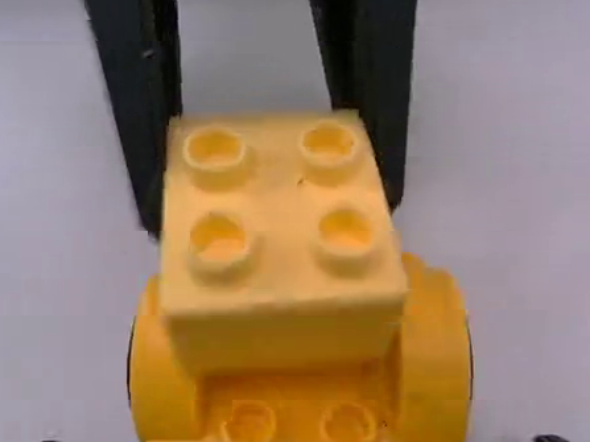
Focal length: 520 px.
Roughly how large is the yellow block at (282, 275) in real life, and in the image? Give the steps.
Actual span ≈ 3.9 cm
Edge pixels: (275, 114), (287, 368)
Apparent span = √((287 − 275)² + (368 − 114)²) = 254 px
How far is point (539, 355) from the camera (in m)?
0.12
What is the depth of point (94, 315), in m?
0.12
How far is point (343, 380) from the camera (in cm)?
8.1
